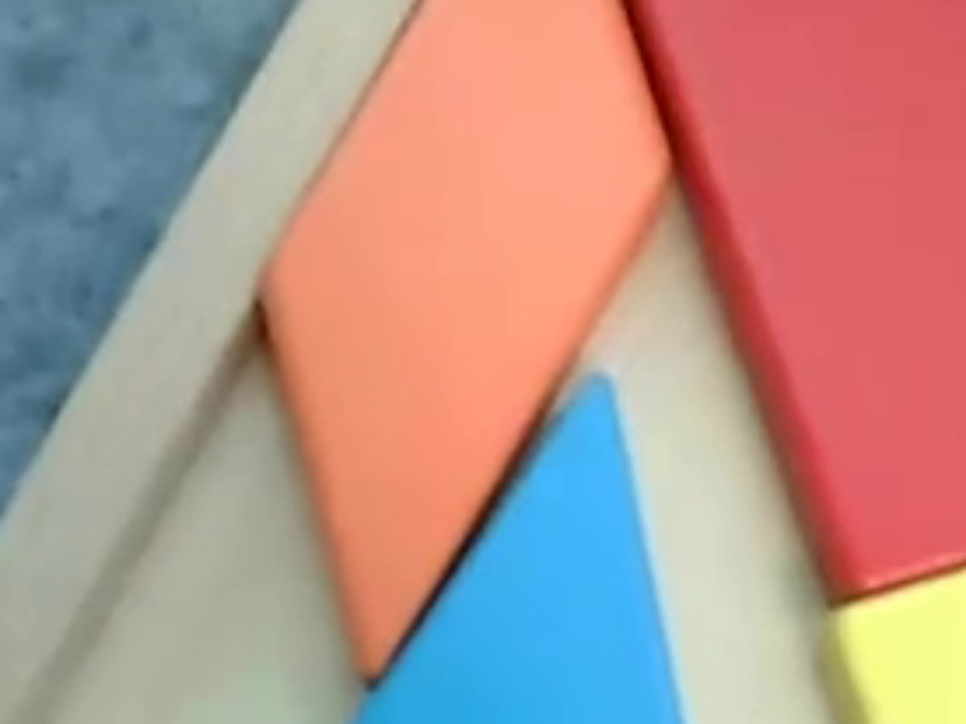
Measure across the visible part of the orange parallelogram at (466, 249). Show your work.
Physical size ≈ 2.6 cm
Edge pixels: (326, 167), (594, 324)
Size in pixels = √((594 − 326)² + (324 − 167)²) = 311 px
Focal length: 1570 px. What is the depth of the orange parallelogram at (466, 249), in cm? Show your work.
Depth = focal length × physical size ÷ size in pixels = 1570 × 2.6 ÷ 311 = 13.1 cm
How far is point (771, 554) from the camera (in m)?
0.13
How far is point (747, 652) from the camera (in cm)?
12.6
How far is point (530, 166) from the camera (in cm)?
12.8
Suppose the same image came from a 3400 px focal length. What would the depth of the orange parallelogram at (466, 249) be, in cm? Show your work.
Depth = focal length × physical size ÷ size in pixels = 3400 × 2.6 ÷ 311 = 28.4 cm
